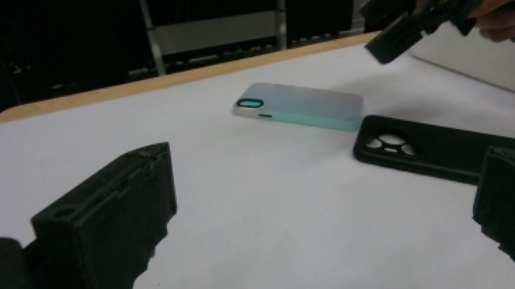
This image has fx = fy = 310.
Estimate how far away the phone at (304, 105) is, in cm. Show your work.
Real size ≈ 14.2 cm
Opposite edges: (240, 97), (361, 113)
Size in pixels = √((361 − 240)² + (113 − 97)²) = 122 px
Distance = focal length × real size / size in pixels = 310 × 14.2 / 122 = 36.1 cm
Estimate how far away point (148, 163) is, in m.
0.077
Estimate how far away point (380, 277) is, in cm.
18.6
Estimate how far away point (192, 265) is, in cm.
19.3
